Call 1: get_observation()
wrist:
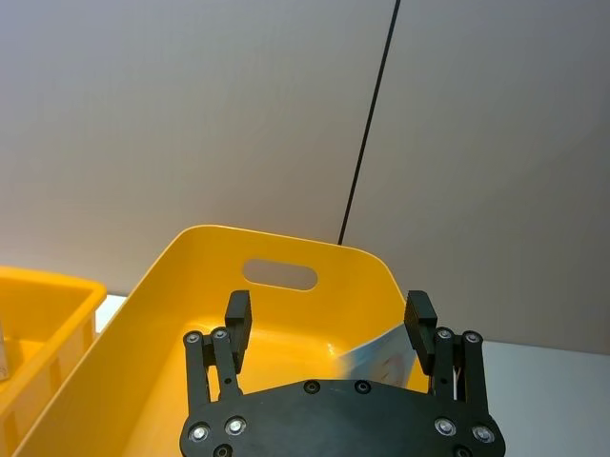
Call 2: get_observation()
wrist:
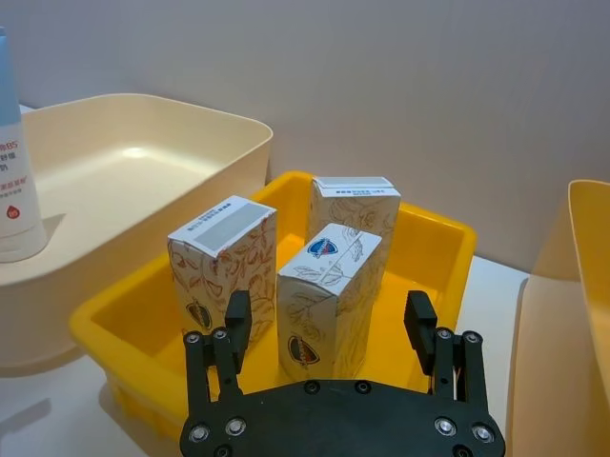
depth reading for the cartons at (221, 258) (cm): 19.5
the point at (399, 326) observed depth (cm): 29.8
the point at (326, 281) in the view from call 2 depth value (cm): 18.0
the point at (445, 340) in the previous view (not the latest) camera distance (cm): 14.5
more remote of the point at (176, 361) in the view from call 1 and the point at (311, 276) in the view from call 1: point at (311, 276) in the view from call 1
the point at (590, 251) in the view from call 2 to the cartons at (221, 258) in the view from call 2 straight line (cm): 32.0
